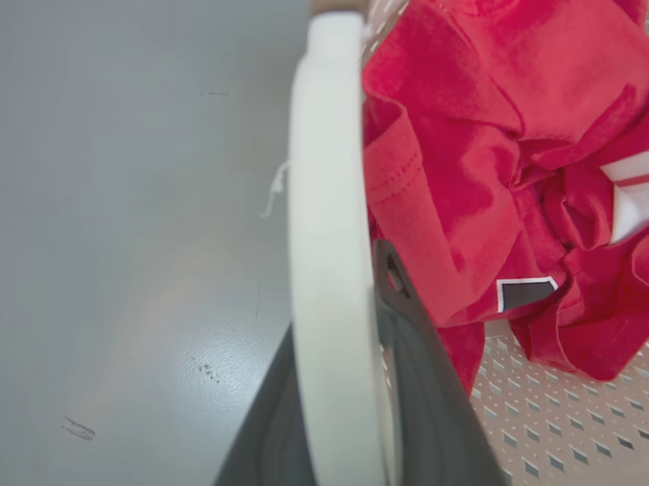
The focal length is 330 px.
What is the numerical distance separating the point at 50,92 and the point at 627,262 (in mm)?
308

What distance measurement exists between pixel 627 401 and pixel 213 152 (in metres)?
0.258

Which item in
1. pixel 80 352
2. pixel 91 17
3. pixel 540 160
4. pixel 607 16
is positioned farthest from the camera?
pixel 80 352

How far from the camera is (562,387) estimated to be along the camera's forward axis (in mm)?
171

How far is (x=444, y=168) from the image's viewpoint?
0.110 metres

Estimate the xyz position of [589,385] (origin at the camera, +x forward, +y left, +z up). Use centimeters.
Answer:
(16.8, -14.5, -7.9)

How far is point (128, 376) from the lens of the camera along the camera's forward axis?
0.204 m

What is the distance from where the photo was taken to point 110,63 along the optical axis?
0.551 feet

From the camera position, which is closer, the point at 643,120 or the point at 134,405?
the point at 643,120

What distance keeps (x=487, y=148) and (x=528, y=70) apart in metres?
0.030

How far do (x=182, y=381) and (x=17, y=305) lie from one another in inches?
3.85

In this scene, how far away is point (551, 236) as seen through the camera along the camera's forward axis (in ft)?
0.553

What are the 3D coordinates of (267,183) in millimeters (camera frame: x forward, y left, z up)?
(193, 33, 35)

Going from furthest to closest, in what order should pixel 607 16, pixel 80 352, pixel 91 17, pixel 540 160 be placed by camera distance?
1. pixel 80 352
2. pixel 91 17
3. pixel 540 160
4. pixel 607 16

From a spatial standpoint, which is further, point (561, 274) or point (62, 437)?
point (62, 437)

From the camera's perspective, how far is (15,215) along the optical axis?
176 millimetres

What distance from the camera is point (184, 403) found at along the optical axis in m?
0.215

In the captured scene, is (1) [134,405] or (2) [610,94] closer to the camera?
(2) [610,94]

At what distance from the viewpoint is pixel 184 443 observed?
0.221 metres

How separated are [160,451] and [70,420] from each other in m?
0.057

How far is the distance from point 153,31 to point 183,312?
153 mm

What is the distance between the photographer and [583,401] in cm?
16.3

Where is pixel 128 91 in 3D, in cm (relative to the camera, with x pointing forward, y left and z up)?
(17.2, 10.1, 7.8)
